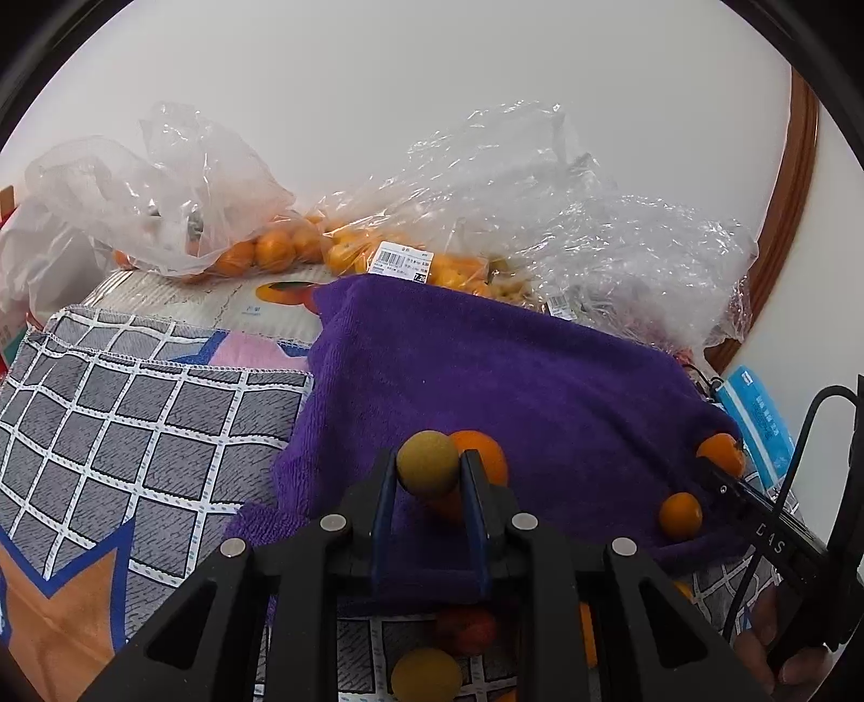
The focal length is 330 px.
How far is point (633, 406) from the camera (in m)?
0.259
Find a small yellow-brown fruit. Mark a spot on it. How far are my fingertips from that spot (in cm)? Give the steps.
Where the fingertips would meet: at (426, 461), depth: about 13.1 cm
Small yellow-brown fruit: at (427, 459), depth: about 10.8 cm
Forward = object depth - fingertip depth = 10.8 - 13.1 = -2.3 cm
Right of the fingertips: about 0.0 cm
Down from the fingertips: about -0.7 cm
Distance = sqrt(forward^2 + right^2 + down^2) = sqrt((-2.3)^2 + 0.0^2 + (-0.7)^2) = 2.4 cm
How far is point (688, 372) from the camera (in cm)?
32.7
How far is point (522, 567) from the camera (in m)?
0.067
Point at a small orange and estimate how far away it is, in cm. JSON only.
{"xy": [679, 518], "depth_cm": 14.9}
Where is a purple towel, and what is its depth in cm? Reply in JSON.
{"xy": [598, 423], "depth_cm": 22.9}
